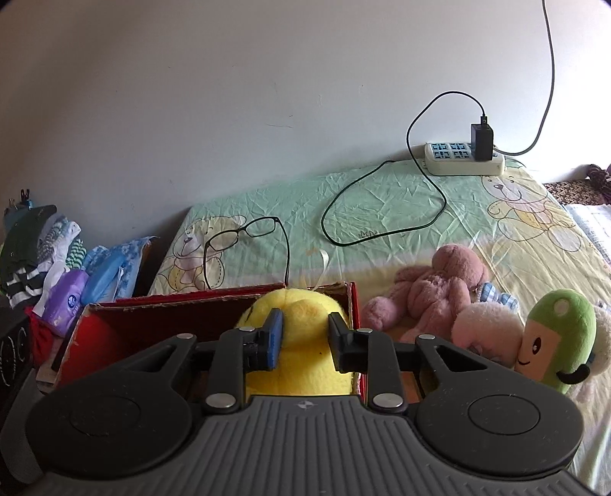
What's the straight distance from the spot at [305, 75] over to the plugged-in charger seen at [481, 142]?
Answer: Approx. 0.346 m.
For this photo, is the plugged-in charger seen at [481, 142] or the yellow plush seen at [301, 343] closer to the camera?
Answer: The yellow plush.
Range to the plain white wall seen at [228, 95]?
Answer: Approx. 0.477 m.
